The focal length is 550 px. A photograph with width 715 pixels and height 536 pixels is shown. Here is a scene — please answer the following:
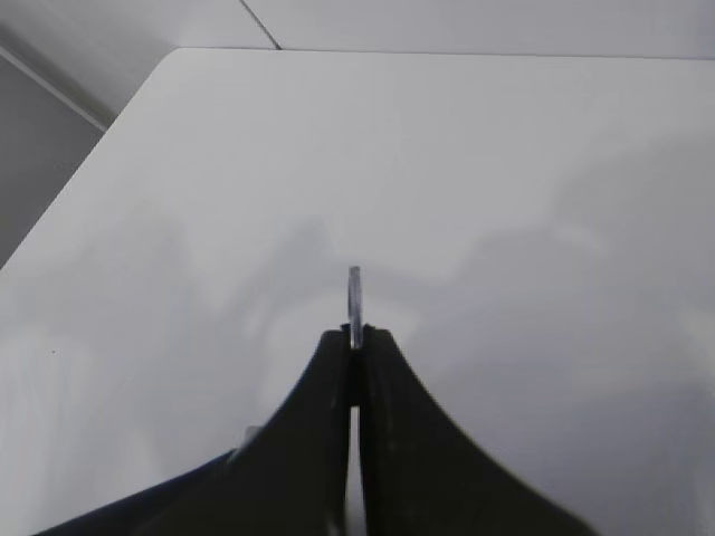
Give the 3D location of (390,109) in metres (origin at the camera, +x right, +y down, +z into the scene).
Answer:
(0.024, -0.108, 0.430)

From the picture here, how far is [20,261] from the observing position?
613mm

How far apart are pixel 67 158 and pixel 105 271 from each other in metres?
0.907

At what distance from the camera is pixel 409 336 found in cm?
32.1

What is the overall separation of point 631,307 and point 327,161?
0.250 metres

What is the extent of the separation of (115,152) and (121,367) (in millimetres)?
294

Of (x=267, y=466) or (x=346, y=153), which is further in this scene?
(x=346, y=153)

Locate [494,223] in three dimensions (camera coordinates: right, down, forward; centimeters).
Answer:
(8.1, -1.4, 33.0)

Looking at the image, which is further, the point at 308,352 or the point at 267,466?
the point at 308,352

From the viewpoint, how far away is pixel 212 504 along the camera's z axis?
6.1 cm

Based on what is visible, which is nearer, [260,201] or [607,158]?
[607,158]

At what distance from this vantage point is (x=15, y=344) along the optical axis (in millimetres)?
536

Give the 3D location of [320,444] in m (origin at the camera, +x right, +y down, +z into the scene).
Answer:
(-0.005, 0.027, 0.075)

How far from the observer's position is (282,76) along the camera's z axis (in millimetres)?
533

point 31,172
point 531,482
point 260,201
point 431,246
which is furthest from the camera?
point 31,172

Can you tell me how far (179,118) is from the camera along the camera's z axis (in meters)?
0.595

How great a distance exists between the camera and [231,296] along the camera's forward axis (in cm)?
41.4

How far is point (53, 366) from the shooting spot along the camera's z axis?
486 millimetres

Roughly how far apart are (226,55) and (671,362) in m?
0.535

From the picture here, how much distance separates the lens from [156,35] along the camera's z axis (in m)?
0.709

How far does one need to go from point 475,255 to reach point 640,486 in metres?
0.143

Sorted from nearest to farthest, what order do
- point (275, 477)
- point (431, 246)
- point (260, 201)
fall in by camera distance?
point (275, 477) → point (431, 246) → point (260, 201)

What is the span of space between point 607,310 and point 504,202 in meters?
0.092
